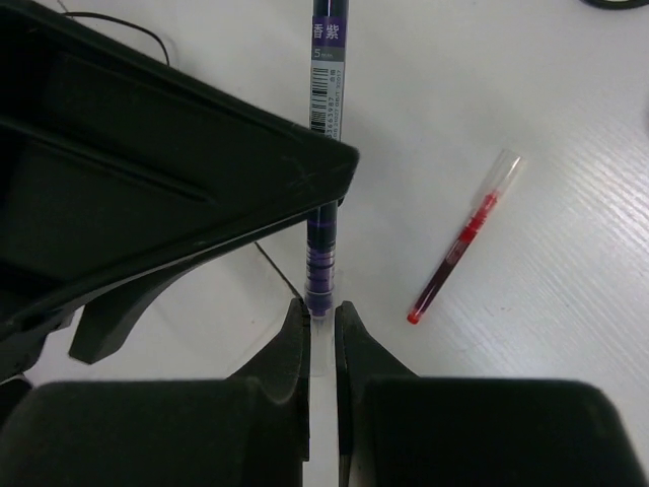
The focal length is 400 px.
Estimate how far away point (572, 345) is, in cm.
26.0
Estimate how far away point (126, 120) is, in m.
0.090
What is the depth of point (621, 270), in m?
0.241
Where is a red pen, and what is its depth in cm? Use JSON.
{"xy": [508, 164], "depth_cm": 26.0}
